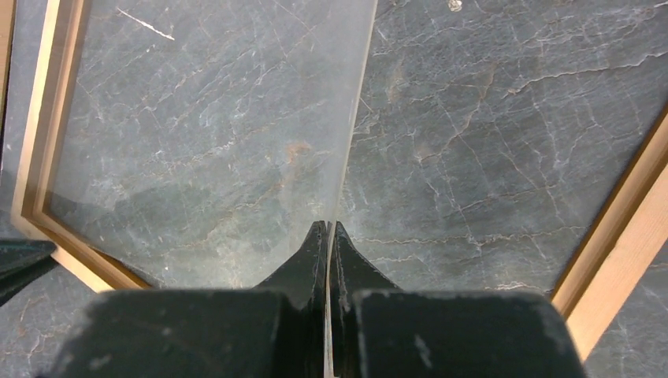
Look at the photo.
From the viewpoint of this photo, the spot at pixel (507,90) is 18 centimeters away.
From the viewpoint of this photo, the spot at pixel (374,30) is 20 centimeters away.
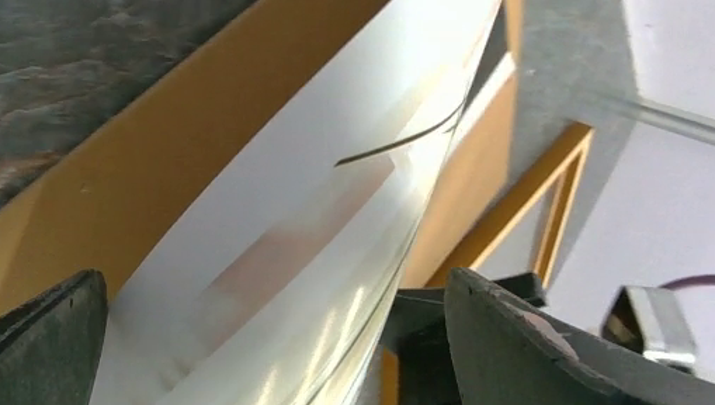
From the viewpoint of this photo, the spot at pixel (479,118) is 43 centimeters away.
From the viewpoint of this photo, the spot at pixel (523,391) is 10 centimeters away.
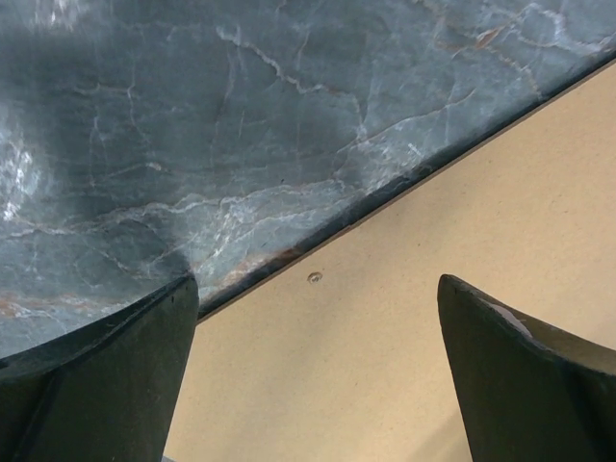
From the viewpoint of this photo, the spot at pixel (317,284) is 17 centimeters away.
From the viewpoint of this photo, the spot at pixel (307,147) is 14 centimeters away.
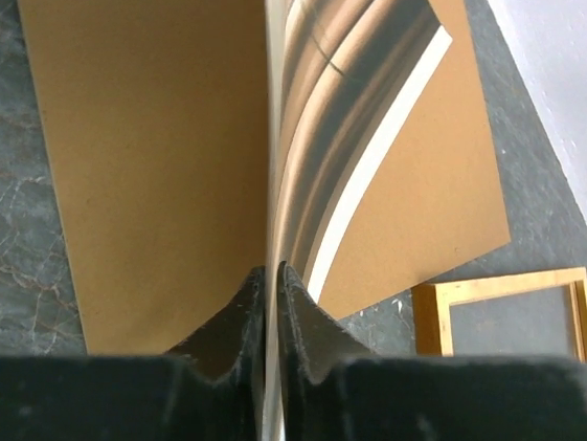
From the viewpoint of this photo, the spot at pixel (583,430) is 3 centimeters away.
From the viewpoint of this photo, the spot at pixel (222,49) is 24 centimeters away.
